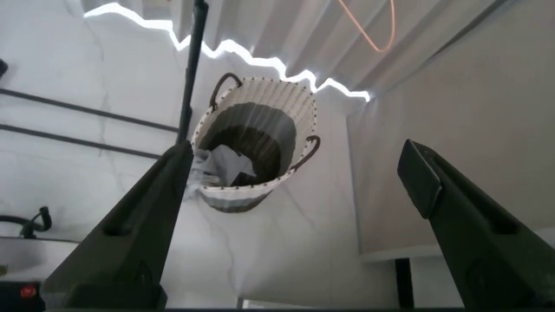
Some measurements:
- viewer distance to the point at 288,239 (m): 1.24
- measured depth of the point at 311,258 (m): 1.24
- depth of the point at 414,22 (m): 1.21
